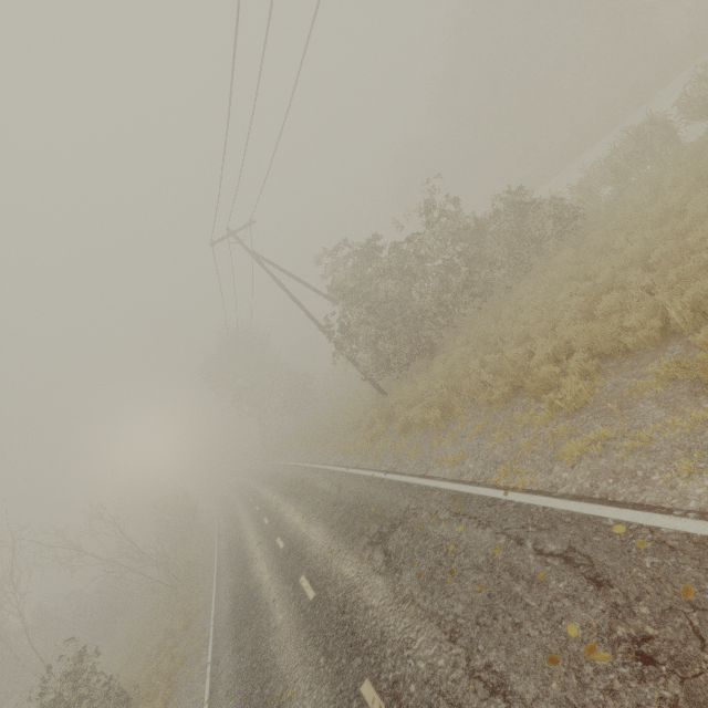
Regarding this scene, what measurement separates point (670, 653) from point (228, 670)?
1052 centimetres

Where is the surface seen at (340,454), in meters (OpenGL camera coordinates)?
(-0.70, -5.05, -17.86)

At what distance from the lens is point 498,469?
22.5ft

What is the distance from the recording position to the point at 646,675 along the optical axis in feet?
10.2

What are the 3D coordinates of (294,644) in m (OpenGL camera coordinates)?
(-1.29, -6.35, -7.74)

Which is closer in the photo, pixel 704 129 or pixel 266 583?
pixel 266 583

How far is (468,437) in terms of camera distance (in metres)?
8.90

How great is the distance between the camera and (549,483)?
5848 millimetres

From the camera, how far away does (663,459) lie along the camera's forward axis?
4.61m

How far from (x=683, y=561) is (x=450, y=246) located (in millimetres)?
12525

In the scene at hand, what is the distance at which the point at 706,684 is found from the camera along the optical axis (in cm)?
282

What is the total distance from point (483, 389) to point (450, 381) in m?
1.79

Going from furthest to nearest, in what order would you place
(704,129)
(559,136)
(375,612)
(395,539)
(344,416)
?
(559,136) > (344,416) > (704,129) > (395,539) > (375,612)

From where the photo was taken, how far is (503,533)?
559cm

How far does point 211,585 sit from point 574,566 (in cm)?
1947

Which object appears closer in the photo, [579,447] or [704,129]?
[579,447]

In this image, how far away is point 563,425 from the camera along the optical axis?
6691 millimetres

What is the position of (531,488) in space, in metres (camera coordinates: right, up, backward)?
(3.05, -2.31, -6.07)

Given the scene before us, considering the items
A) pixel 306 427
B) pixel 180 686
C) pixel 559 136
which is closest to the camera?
pixel 180 686

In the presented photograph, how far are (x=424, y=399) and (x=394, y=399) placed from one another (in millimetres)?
2589

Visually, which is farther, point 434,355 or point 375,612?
point 434,355
